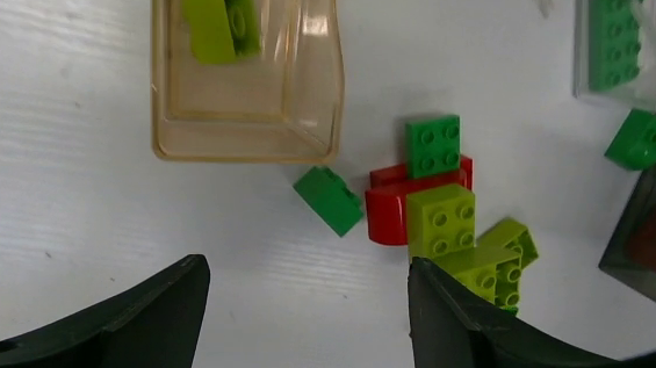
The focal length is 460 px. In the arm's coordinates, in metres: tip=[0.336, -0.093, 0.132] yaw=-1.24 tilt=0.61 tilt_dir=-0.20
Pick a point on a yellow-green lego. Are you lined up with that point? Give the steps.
Yellow-green lego: pixel (215, 6)
Where the gripper would land if it went straight down: (233, 170)
Error right in the image ≈ -0.008 m
Error up in the image ≈ 0.085 m
Image right, in the arm's axes = (cos(yaw), sin(yaw)) = (cos(-1.24), sin(-1.24)) = (0.325, -0.946)
Image up, in the arm's axes = (-sin(yaw), cos(yaw)) = (0.946, 0.325)
Move = error right * image right + error up * image up = -0.008 * (0.325, -0.946) + 0.085 * (0.946, 0.325) = (0.078, 0.035) m
Target = tip + move = (0.336, -0.093) + (0.078, 0.035) = (0.414, -0.058) m
Length of the move = sqrt(0.078^2 + 0.035^2) = 0.085 m
Lined up (within 0.02 m)? 0.085 >= 0.02, so no
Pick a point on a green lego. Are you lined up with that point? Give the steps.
Green lego: pixel (433, 145)
Where the gripper would land if it went straight down: (233, 170)
Error right in the image ≈ 0.112 m
Error up in the image ≈ 0.013 m
Image right, in the arm's axes = (cos(yaw), sin(yaw)) = (cos(-1.24), sin(-1.24)) = (0.325, -0.946)
Image up, in the arm's axes = (-sin(yaw), cos(yaw)) = (0.946, 0.325)
Move = error right * image right + error up * image up = 0.112 * (0.325, -0.946) + 0.013 * (0.946, 0.325) = (0.049, -0.102) m
Target = tip + move = (0.336, -0.093) + (0.049, -0.102) = (0.385, -0.195) m
Length of the move = sqrt(0.049^2 + (-0.102)^2) = 0.113 m
Lined up (within 0.02 m)? 0.113 >= 0.02, so no
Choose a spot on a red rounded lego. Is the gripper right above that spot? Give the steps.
Red rounded lego: pixel (391, 201)
Where the gripper would land if it went straight down: (233, 170)
Error right in the image ≈ 0.080 m
Error up in the image ≈ -0.014 m
Image right, in the arm's axes = (cos(yaw), sin(yaw)) = (cos(-1.24), sin(-1.24)) = (0.325, -0.946)
Image up, in the arm's axes = (-sin(yaw), cos(yaw)) = (0.946, 0.325)
Move = error right * image right + error up * image up = 0.080 * (0.325, -0.946) + (-0.014) * (0.946, 0.325) = (0.013, -0.080) m
Target = tip + move = (0.336, -0.093) + (0.013, -0.080) = (0.349, -0.173) m
Length of the move = sqrt(0.013^2 + (-0.080)^2) = 0.081 m
Lined up (within 0.02 m)? 0.081 >= 0.02, so no
